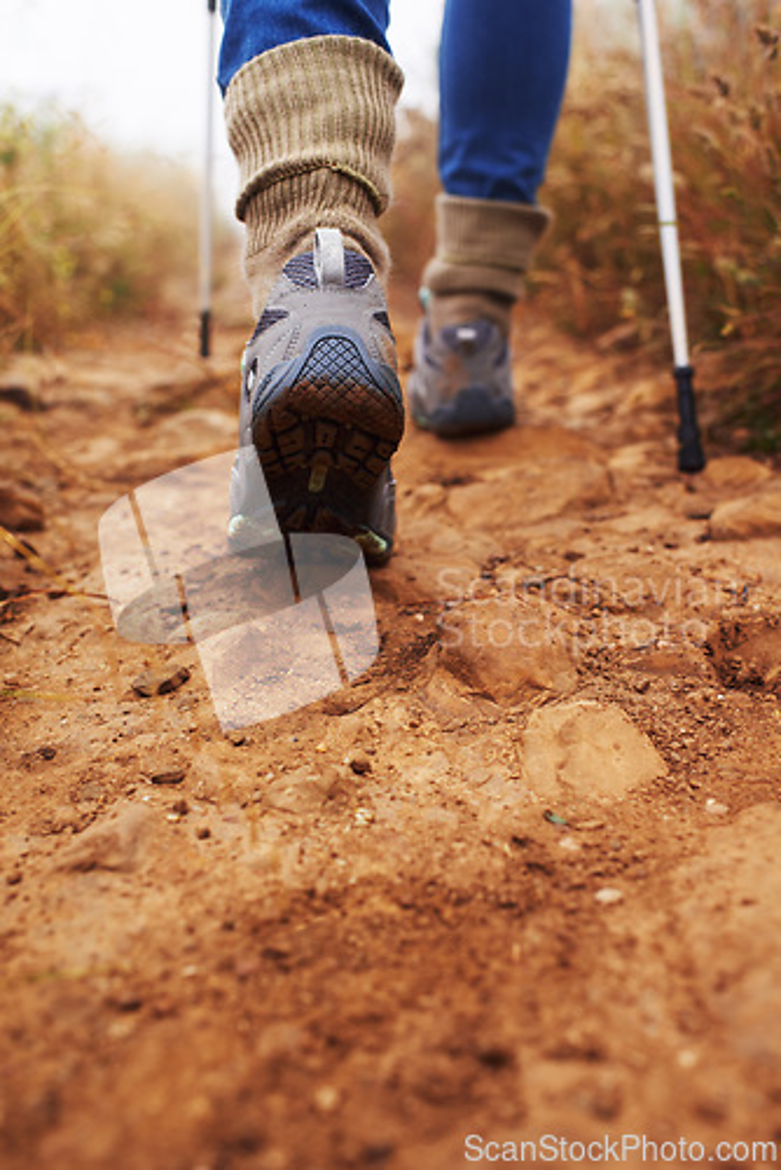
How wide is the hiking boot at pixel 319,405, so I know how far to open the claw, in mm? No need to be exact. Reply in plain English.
Something like 102mm.
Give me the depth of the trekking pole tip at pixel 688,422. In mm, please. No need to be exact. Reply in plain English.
Around 1073mm.
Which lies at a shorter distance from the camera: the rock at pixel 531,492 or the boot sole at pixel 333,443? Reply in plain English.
The boot sole is closest.
